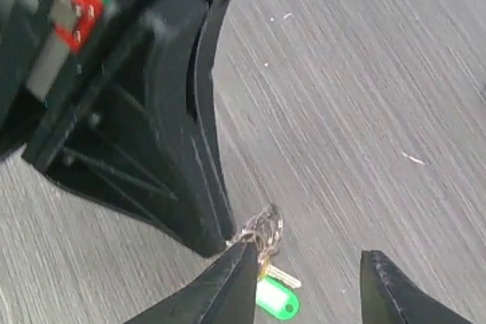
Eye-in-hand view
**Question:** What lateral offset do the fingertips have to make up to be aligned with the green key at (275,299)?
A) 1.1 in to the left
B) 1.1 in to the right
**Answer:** A) 1.1 in to the left

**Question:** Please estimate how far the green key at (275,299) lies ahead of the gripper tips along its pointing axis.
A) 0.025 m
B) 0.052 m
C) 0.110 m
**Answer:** C) 0.110 m

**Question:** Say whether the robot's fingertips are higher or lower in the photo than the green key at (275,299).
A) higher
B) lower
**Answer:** A) higher

